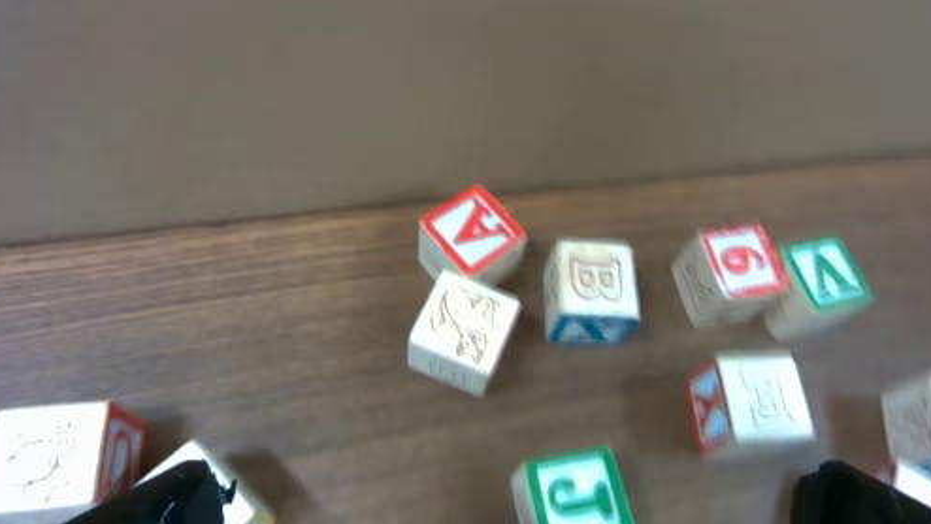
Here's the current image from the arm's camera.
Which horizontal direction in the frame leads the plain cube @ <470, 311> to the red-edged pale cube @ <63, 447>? left
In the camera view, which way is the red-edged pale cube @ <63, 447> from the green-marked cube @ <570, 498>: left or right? left
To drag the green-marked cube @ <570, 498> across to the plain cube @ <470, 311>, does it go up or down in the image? up
